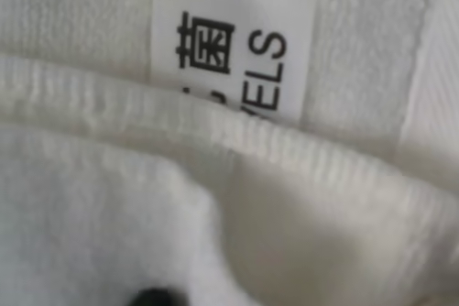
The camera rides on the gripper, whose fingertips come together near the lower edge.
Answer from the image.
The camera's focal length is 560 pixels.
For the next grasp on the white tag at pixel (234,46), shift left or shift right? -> left
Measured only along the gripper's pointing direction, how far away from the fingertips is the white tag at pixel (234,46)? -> 7 millimetres
